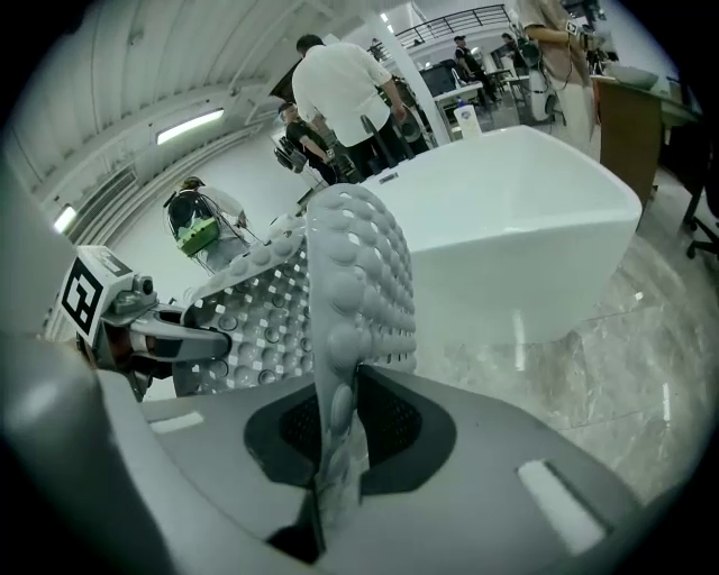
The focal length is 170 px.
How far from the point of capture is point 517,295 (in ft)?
1.08

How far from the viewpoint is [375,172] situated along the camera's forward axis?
0.82 metres

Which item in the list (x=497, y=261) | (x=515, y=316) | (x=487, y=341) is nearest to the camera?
(x=497, y=261)

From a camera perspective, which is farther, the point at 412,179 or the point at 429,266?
the point at 412,179

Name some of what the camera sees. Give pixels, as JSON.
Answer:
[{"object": "mat", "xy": [353, 297]}]

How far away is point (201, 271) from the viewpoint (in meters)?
2.27

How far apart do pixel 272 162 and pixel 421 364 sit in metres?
4.98

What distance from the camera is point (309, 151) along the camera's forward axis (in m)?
1.58

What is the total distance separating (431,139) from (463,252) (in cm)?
296.6

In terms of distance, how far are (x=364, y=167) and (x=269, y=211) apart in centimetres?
315.8

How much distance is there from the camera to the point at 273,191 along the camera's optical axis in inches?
137.39

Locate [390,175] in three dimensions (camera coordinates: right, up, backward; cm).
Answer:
(15.8, 56.5, -78.8)

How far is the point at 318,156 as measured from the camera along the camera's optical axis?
1.63 metres

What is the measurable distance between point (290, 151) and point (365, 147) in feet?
3.59

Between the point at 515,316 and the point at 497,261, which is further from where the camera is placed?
the point at 515,316

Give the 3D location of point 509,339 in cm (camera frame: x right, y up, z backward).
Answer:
(55.7, -20.6, -49.6)

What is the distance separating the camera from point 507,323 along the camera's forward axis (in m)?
0.43

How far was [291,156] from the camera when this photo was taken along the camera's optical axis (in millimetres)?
1577
